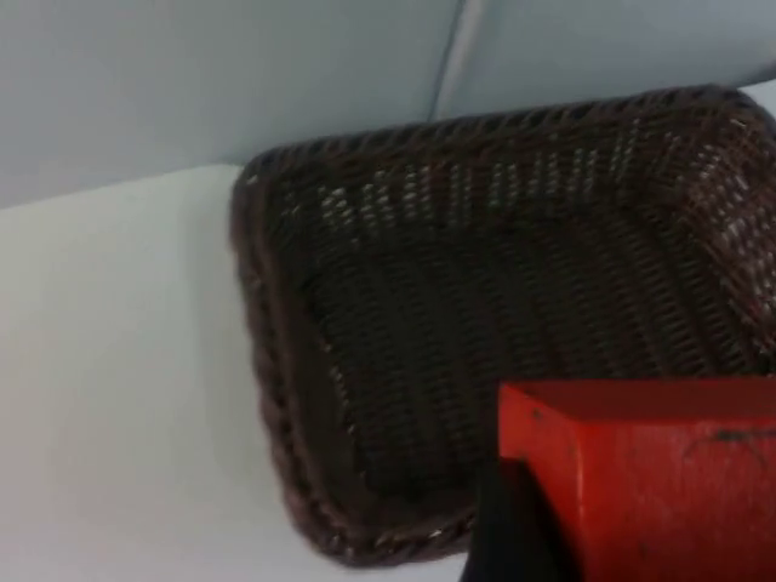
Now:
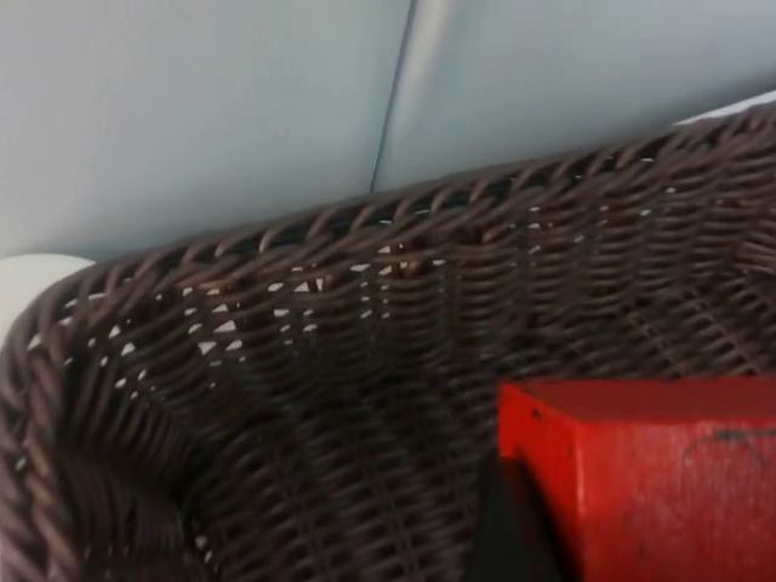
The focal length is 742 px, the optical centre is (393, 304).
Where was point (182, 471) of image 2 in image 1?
[305, 274]
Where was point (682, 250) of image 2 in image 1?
[606, 180]
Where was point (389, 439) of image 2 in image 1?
[421, 273]
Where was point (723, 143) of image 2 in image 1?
[628, 109]
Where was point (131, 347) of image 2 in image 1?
[292, 191]
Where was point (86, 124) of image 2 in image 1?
[264, 79]
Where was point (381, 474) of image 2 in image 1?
[415, 290]
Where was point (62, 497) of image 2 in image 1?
[265, 247]
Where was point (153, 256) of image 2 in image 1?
[308, 144]
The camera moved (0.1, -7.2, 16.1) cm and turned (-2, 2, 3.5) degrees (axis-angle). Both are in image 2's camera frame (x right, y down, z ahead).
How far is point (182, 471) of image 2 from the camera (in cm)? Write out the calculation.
In image 1: (305, 274)
Lens distortion: small
Without the rotation = (305, 274) rotated by (2, -2, -3.5) degrees = (276, 254)
Disparity in y = 254 - 471 = -217 px
Pixels from centre = 254 - 304 = -50 px
Depth = (focal length * move down - pixels from centre * move ahead) / disparity = (742 * (-7.2) - (-50) * 16.1) / (-217) = (-5342.4 - (-805)) / (-217) = -4537.4 / (-217) = 20.9 cm
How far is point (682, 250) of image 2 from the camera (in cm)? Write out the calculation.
In image 1: (606, 180)
Lens distortion: small
Without the rotation = (606, 180) rotated by (2, -2, -3.5) degrees = (571, 142)
Disparity in x = 571 - 682 = -111 px
Pixels from centre = 571 - 393 = 178 px
Depth = (focal length * move right - pixels from centre * move ahead) / disparity = (742 * 0.1 - 178 * 16.1) / (-111) = (74.2 - 2865.8) / (-111) = -2791.6 / (-111) = 25.1 cm
